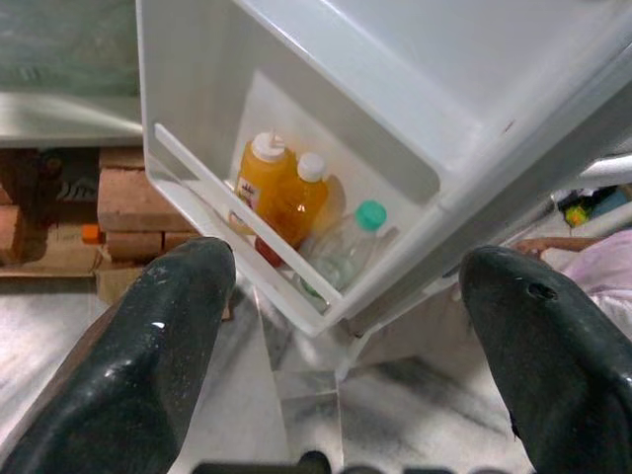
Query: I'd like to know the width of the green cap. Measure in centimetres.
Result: 2.8 cm
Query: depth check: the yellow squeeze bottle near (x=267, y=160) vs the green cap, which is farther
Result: the yellow squeeze bottle
